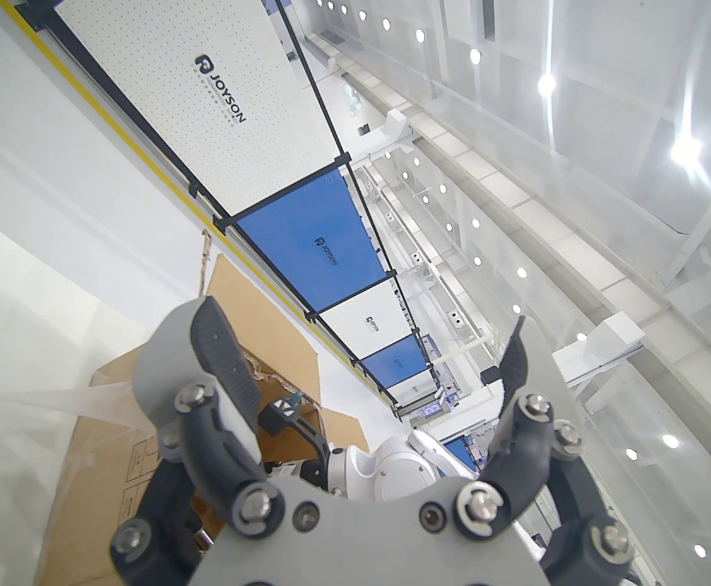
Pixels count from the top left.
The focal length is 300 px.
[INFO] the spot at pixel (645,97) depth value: 4.86 m
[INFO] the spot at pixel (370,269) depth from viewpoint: 3.33 m
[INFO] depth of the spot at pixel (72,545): 0.23 m
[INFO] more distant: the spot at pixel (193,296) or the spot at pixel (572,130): the spot at pixel (572,130)
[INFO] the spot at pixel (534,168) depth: 7.85 m
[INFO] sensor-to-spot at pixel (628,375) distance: 6.42 m
